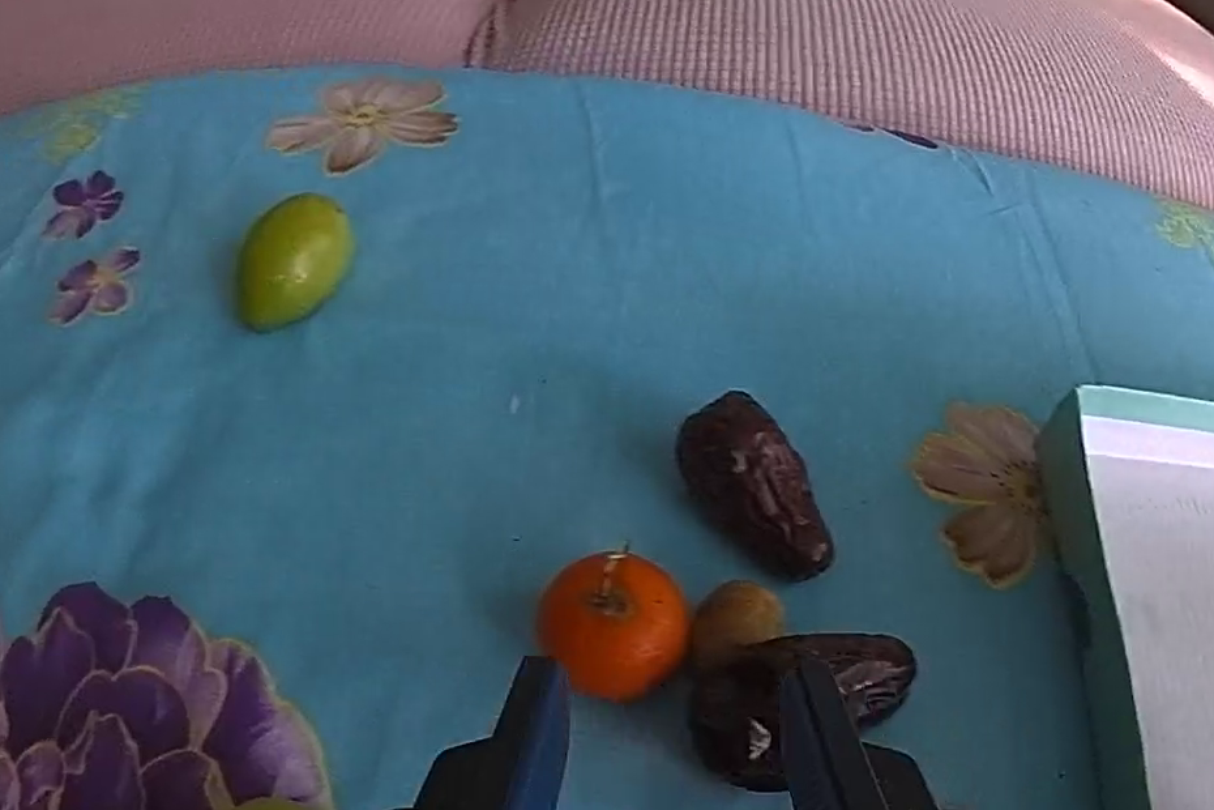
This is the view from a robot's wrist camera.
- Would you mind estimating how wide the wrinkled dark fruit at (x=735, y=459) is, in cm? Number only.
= 3.0
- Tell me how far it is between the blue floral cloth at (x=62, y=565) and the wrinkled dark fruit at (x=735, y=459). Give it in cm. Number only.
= 20.0
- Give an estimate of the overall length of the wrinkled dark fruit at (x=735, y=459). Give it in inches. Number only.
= 2.1
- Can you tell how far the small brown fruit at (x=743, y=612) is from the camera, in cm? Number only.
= 19.2
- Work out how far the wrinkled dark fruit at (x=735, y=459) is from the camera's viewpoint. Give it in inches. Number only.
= 8.2
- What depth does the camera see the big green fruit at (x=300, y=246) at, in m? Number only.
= 0.241
